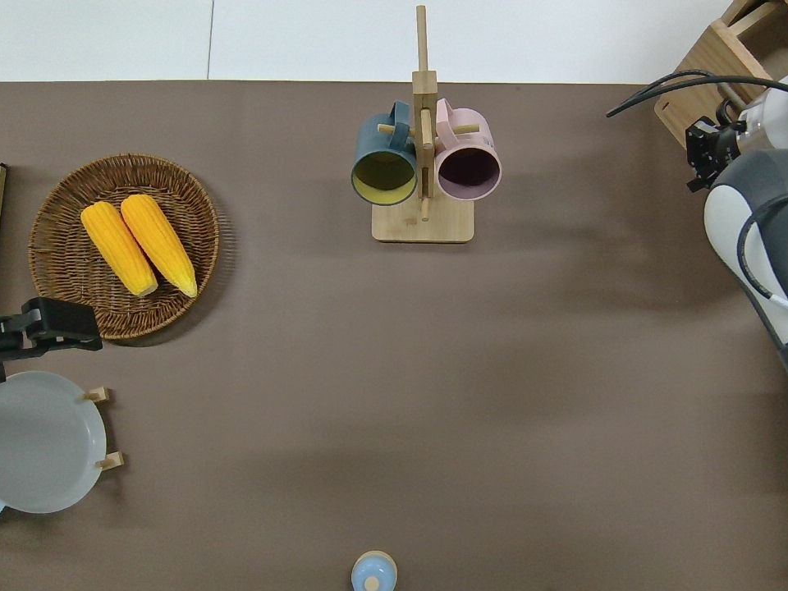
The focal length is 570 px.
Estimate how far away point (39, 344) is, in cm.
45.6
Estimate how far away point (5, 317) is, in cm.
42.5
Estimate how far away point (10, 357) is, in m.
0.437
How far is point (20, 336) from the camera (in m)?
0.430
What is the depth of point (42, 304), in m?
0.429
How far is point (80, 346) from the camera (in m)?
0.494
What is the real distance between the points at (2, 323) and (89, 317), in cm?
6.3
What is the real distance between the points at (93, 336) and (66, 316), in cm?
3.1
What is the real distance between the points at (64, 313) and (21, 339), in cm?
3.3
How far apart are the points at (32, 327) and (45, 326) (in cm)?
1.6
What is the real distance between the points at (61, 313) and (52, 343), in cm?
3.5
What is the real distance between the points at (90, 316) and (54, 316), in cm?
4.1
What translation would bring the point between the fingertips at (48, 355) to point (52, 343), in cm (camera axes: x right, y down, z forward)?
4.4, -1.5, -5.8
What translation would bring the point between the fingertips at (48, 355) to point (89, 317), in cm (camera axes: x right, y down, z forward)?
6.7, -3.6, -4.5
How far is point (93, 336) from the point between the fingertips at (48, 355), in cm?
8.9
